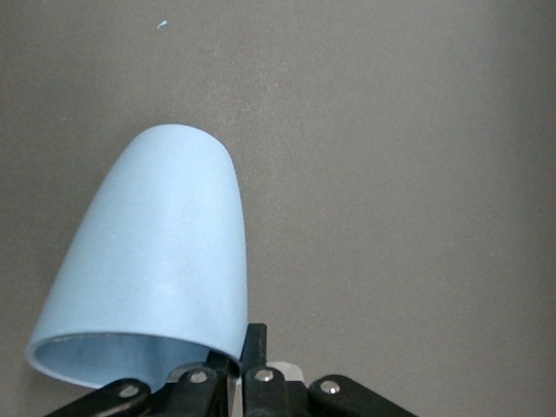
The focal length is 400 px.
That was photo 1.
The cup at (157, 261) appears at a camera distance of 13 centimetres.
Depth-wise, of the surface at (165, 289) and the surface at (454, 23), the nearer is the surface at (165, 289).
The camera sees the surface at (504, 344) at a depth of 27 centimetres.
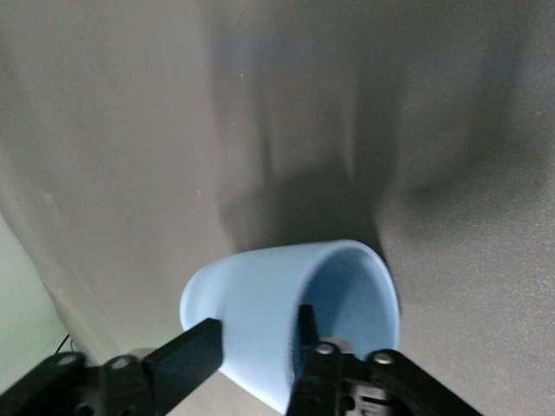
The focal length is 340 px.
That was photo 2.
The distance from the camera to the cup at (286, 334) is 12 centimetres.
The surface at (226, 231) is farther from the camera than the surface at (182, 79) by 4 centimetres.
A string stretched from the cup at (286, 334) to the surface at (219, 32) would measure 14 centimetres.
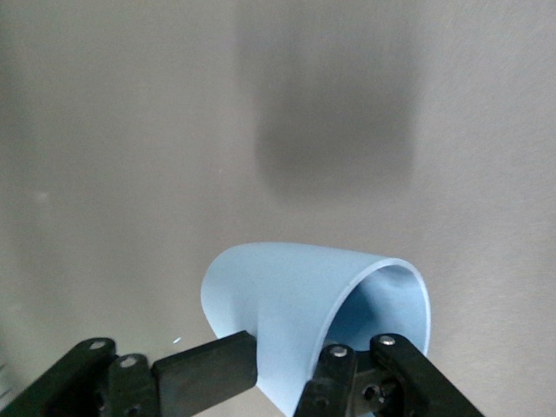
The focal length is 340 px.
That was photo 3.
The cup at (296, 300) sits 12 centimetres from the camera.
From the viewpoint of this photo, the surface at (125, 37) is 31 centimetres away.
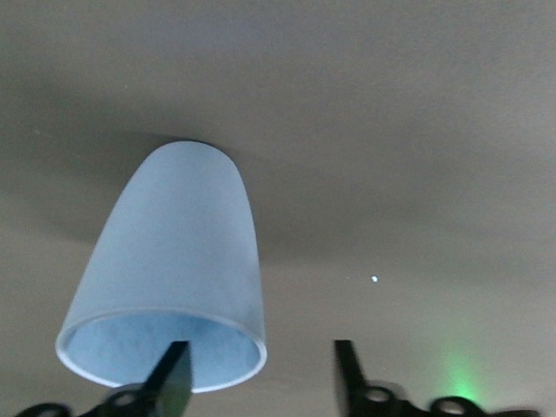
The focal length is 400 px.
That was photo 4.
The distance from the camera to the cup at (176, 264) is 15 centimetres.
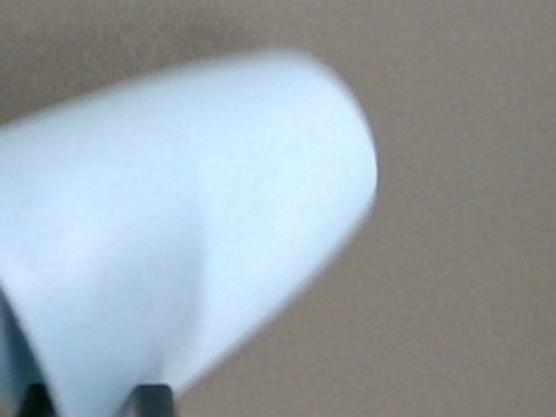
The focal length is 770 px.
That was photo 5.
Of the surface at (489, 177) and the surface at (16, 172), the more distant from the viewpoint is the surface at (489, 177).
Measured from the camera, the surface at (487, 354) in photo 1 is 27 centimetres away.
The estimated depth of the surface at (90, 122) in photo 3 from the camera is 37 centimetres.
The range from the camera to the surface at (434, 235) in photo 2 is 14 centimetres.
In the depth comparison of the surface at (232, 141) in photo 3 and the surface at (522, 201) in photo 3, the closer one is the surface at (522, 201) in photo 3.
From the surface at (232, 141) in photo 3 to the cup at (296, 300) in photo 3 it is 21 centimetres.
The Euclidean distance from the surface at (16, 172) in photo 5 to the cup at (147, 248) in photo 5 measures 3 centimetres.
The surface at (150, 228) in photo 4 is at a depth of 16 centimetres.
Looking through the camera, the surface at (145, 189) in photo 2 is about 28 centimetres away.
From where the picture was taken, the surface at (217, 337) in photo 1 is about 13 centimetres away.
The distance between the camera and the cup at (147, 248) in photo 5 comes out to 15 centimetres.
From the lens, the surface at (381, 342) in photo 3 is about 11 centimetres away.
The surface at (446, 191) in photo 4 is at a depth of 25 centimetres.
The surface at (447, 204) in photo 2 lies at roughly 14 centimetres from the camera.
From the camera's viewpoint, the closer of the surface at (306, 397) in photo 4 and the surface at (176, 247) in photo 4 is the surface at (176, 247) in photo 4.
